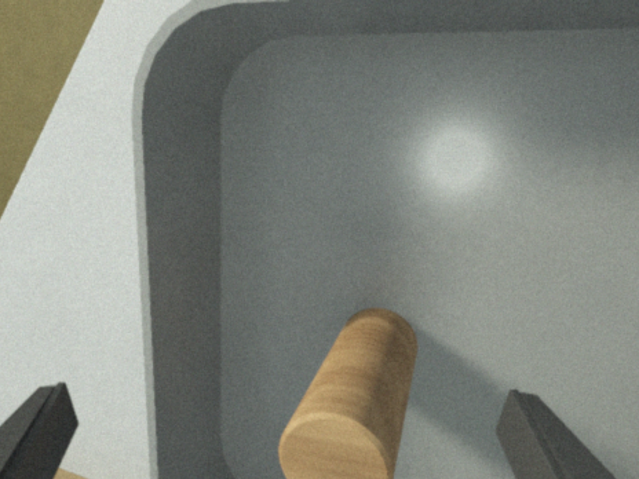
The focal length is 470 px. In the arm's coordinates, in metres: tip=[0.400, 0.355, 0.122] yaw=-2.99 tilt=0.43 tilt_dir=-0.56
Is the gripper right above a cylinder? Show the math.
Cylinder: at (353, 410)
Going straight down, the gripper lands at: (366, 275)
Offset right in the image: about 0.009 m, ignoring height (the point only appears left of the landing spot because of the viewpoint)
Offset up in the image: about -0.012 m
Image right, in the arm's axes = (cos(yaw), sin(yaw)) = (cos(-2.99), sin(-2.99)) = (-0.989, -0.151)
Image up, in the arm's axes = (-sin(yaw), cos(yaw)) = (0.151, -0.989)
Move = offset right * image right + offset up * image up = 0.009 * (-0.989, -0.151) + (-0.012) * (0.151, -0.989) = (-0.011, 0.011) m
Target = tip + move = (0.400, 0.355) + (-0.011, 0.011) = (0.389, 0.366) m
Length of the move = sqrt((-0.011)^2 + 0.011^2) = 0.016 m
Lined up (within 0.02 m)? 0.016 < 0.02, so yes
